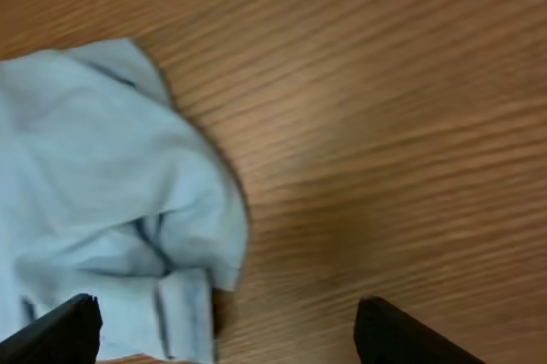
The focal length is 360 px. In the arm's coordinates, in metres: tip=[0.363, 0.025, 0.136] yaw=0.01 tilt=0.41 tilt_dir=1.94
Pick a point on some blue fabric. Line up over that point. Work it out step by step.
Blue fabric: at (80, 201)
Going straight down, the gripper lands at: (261, 225)
Offset right in the picture: about -0.100 m
Offset up in the picture: about 0.019 m
Picture right, in the arm's axes = (cos(yaw), sin(yaw)) = (cos(0.01), sin(0.01)) = (1.000, 0.010)
Picture up, in the arm's axes = (-sin(yaw), cos(yaw)) = (-0.010, 1.000)
Move = offset right * picture right + offset up * picture up = -0.100 * (1.000, 0.010) + 0.019 * (-0.010, 1.000) = (-0.100, 0.018) m
New position = tip + move = (0.363, 0.025) + (-0.100, 0.018) = (0.263, 0.043) m
Length of the move = sqrt((-0.100)^2 + 0.018^2) = 0.102 m
Lined up to begin with (within 0.02 m)? 0.102 >= 0.02, so no
